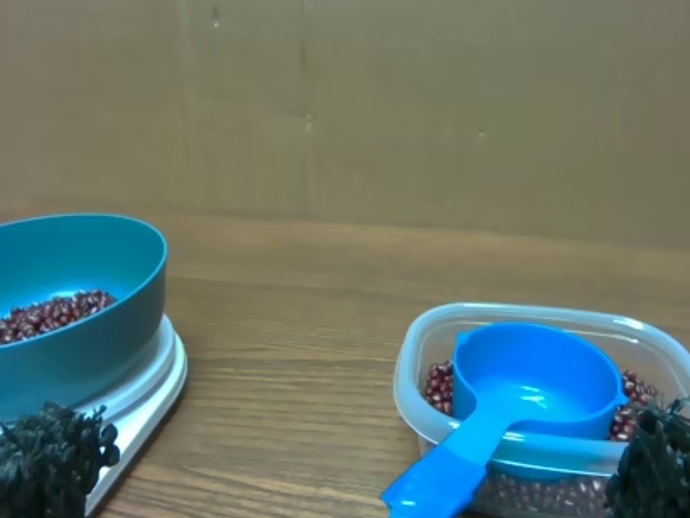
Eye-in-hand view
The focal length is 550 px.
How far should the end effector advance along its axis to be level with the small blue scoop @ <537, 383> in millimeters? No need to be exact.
189
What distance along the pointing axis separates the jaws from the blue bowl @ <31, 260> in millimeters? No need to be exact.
277
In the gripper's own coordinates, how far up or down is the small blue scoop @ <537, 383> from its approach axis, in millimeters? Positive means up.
-145
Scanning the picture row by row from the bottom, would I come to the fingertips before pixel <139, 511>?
no
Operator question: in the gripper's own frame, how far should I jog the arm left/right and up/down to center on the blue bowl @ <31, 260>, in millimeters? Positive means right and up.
(-245, -109)
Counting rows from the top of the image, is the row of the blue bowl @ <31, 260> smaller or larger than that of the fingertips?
smaller
